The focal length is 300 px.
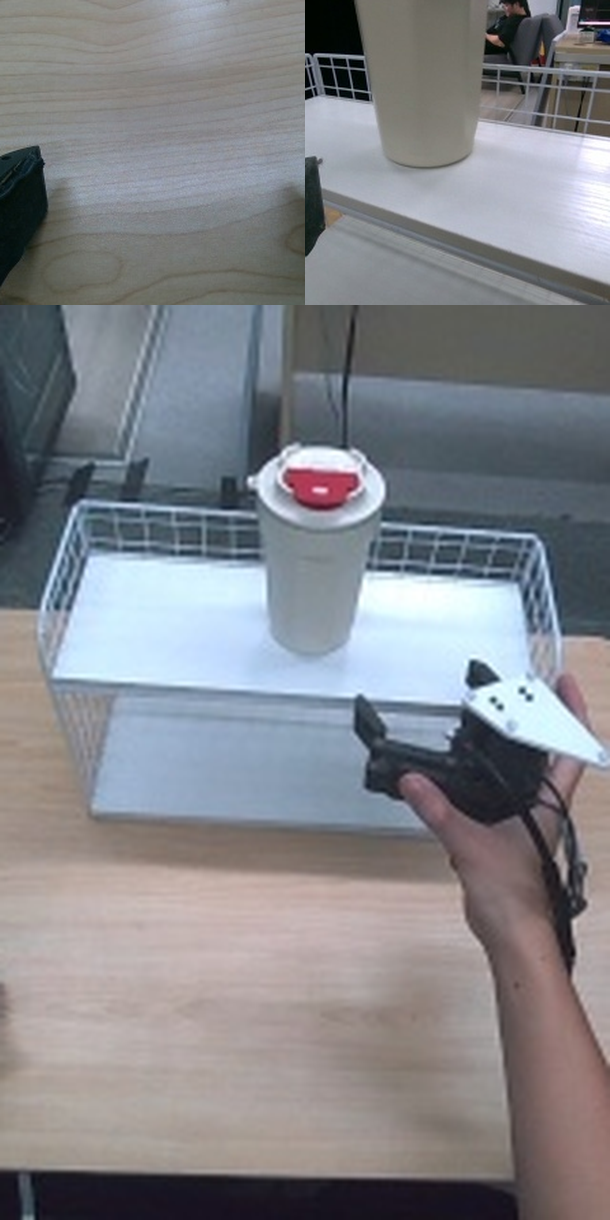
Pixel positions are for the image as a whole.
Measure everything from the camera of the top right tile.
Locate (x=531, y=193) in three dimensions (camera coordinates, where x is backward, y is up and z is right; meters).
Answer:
(-0.172, -0.023, 0.042)

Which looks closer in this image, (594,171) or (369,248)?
(594,171)

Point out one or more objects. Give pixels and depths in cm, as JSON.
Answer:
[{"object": "white shelf board", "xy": [536, 189], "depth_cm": 17.5}, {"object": "cup", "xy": [424, 71], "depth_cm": 16.6}]

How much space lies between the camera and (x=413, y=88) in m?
0.171

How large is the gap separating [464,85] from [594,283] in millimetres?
122

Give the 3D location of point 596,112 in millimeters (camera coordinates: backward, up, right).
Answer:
(-1466, 193, 673)

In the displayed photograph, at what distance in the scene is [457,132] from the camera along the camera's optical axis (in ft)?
0.632

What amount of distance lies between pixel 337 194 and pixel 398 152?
1.85 inches

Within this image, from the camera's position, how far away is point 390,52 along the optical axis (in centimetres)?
16.4

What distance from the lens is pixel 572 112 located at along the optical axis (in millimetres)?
1525

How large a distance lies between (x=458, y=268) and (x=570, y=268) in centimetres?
25.3

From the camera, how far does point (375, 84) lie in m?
0.182

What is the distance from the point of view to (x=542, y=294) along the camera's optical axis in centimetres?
32.7

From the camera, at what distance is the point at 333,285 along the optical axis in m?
0.339

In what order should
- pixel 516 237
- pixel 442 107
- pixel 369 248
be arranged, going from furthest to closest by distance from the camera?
pixel 369 248 > pixel 442 107 > pixel 516 237

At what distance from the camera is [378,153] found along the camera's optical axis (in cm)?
21.7
